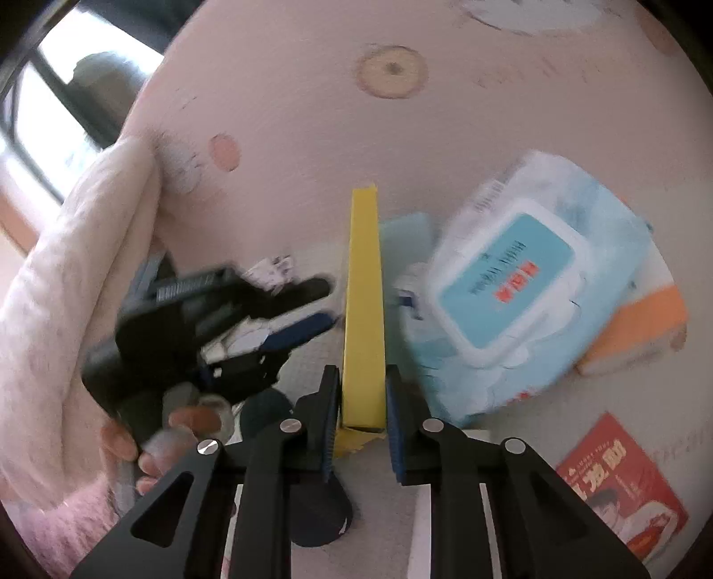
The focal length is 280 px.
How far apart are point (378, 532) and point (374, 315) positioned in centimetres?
15.6

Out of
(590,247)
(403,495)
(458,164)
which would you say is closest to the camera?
(590,247)

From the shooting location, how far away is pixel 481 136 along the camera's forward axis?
21.9cm

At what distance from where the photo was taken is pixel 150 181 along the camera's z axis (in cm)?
36.6

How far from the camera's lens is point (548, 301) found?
0.361 feet

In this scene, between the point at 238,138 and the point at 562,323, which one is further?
the point at 238,138

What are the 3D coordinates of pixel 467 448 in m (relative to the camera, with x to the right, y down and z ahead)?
(0.031, 0.042, 0.065)

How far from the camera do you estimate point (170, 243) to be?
0.545m

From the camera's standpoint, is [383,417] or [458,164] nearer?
[383,417]

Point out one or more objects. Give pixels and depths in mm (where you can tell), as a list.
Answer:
- yellow crayon box [363, 307]: 132 mm
- light blue card [405, 231]: 286 mm
- red booklet [619, 481]
- orange-and-white pack [641, 334]

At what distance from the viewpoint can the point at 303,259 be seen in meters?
0.380

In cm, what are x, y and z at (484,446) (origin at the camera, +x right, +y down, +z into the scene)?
(3.8, 4.4, 6.8)

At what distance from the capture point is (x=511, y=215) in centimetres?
13.6

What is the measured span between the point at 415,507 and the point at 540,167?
0.230 metres

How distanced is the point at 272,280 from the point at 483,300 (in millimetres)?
319

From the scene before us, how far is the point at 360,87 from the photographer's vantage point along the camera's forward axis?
22.9cm

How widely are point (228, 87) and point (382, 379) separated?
410mm

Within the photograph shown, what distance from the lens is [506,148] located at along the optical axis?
0.213m
